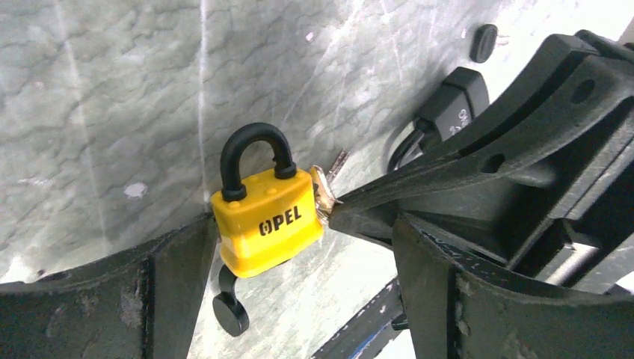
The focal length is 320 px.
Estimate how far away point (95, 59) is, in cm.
9.9
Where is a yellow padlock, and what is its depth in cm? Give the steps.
Position in the image: (269, 224)
Opposite edges: (245, 125), (276, 265)
Apparent span = √((276 − 245)² + (265 − 125)²) = 143 px
True span ≈ 6.3 cm
Distance = focal length × true span / apparent span = 320 × 6.3 / 143 = 14.1 cm
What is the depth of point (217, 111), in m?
0.132
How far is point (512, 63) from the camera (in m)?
0.290
